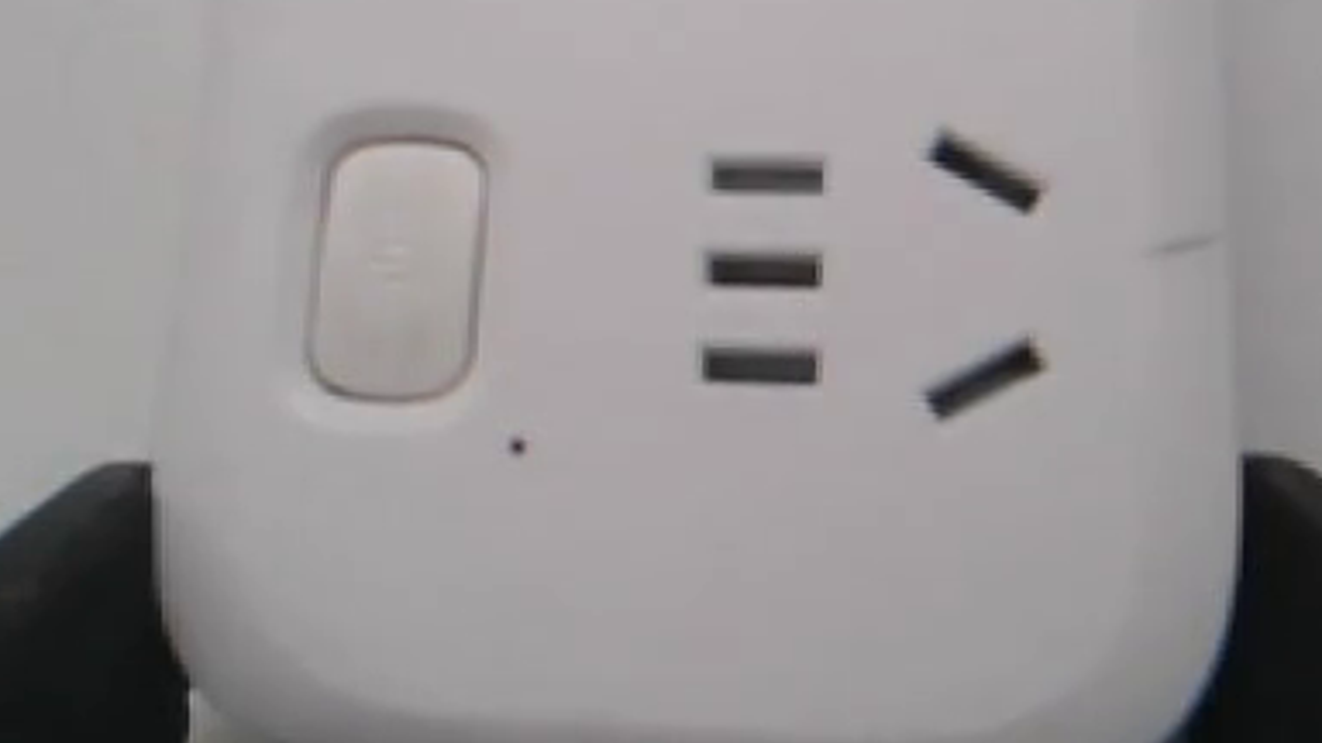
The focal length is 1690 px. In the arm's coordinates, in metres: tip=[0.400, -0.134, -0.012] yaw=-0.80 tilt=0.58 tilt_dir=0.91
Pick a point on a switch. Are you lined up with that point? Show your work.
Switch: pixel (404, 201)
Going straight down, the gripper lands at: (701, 653)
Offset right in the image ≈ -0.019 m
Offset up in the image ≈ 0.029 m
Image right, in the arm's axes = (cos(yaw), sin(yaw)) = (cos(-0.80), sin(-0.80)) = (0.697, -0.717)
Image up, in the arm's axes = (-sin(yaw), cos(yaw)) = (0.717, 0.697)
Move = offset right * image right + offset up * image up = -0.019 * (0.697, -0.717) + 0.029 * (0.717, 0.697) = (0.008, 0.034) m
Target = tip + move = (0.400, -0.134) + (0.008, 0.034) = (0.408, -0.100) m
Length of the move = sqrt(0.008^2 + 0.034^2) = 0.035 m
Lined up (within 0.02 m)? 0.035 >= 0.02, so no
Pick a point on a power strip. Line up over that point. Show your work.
Power strip: pixel (697, 383)
Going straight down, the gripper lands at: (701, 653)
Offset right in the image ≈ 0.001 m
Offset up in the image ≈ 0.017 m
Image right, in the arm's axes = (cos(yaw), sin(yaw)) = (cos(-0.80), sin(-0.80)) = (0.697, -0.717)
Image up, in the arm's axes = (-sin(yaw), cos(yaw)) = (0.717, 0.697)
Move = offset right * image right + offset up * image up = 0.001 * (0.697, -0.717) + 0.017 * (0.717, 0.697) = (0.013, 0.011) m
Target = tip + move = (0.400, -0.134) + (0.013, 0.011) = (0.413, -0.123) m
Length of the move = sqrt(0.013^2 + 0.011^2) = 0.017 m
Lined up to begin with (within 0.02 m)? 0.017 < 0.02, so yes
